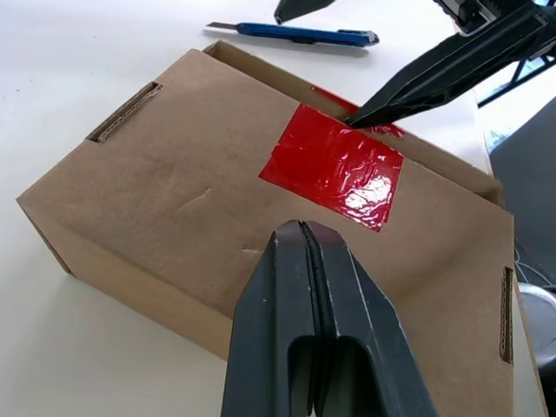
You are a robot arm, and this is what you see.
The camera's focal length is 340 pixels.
Determine the physical width of the red tape seen at (325, 161). (Unit: m) 0.046 m
How far is the blue cutter seen at (350, 38) from me, looking through this camera? (Unit: m) 0.274 m
Need depth of the red tape seen at (325, 161) from the camera. (Unit: m) 0.127 m
